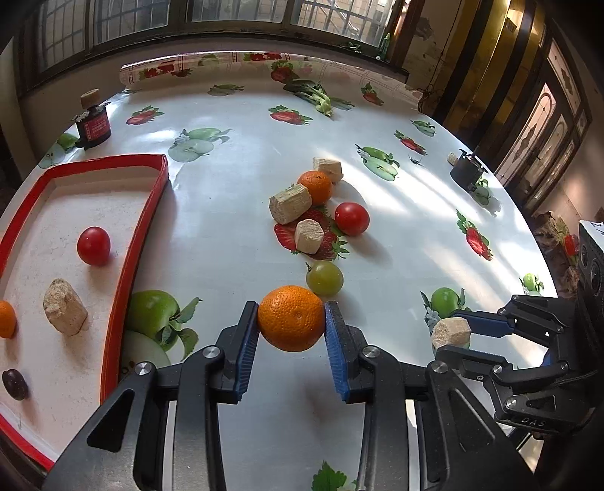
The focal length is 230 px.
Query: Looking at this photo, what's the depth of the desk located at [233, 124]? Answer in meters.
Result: approx. 0.314m
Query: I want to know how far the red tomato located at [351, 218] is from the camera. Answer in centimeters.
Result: approx. 20.4cm
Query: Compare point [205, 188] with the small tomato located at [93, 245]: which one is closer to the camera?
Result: the small tomato located at [93, 245]
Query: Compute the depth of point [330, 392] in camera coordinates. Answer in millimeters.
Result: approx. 135mm
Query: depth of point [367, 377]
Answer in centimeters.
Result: approx. 7.0cm
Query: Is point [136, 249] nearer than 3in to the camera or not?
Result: nope
